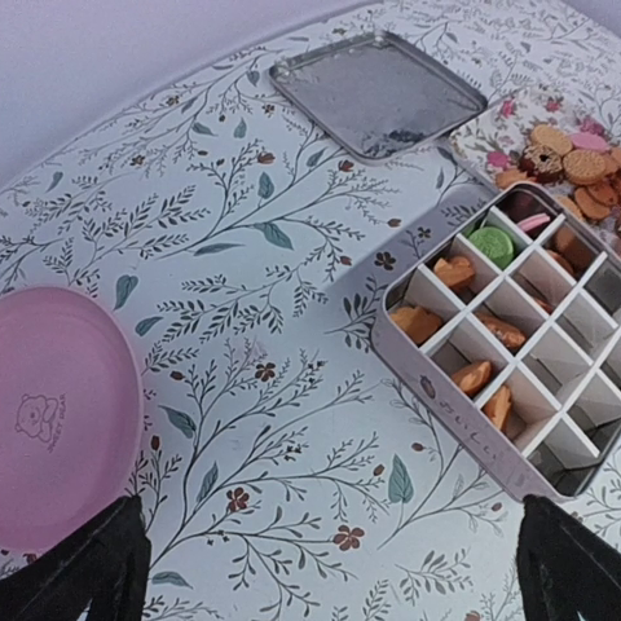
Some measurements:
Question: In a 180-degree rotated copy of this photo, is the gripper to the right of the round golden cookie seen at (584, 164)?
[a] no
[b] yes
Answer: b

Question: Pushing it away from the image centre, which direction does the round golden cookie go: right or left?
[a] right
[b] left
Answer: a

